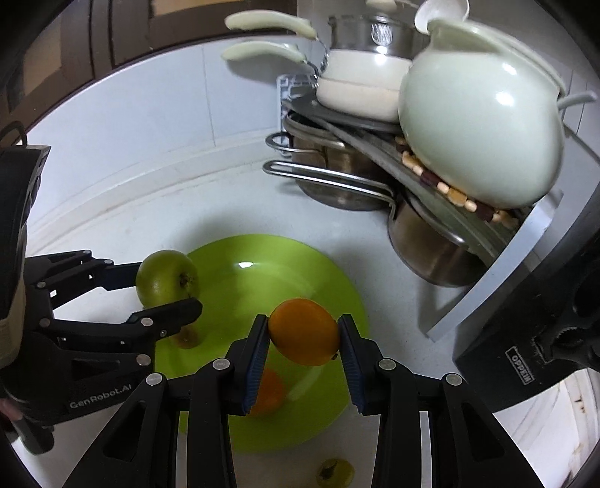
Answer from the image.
Who's farther from the camera here, the pot rack at 487,240 or point 124,354?
the pot rack at 487,240
closer to camera: point 421,247 or point 329,316?
point 329,316
Estimate the distance between the camera and point 274,420.
15 centimeters
In this picture, how far from the camera is point 486,214?
13 centimeters
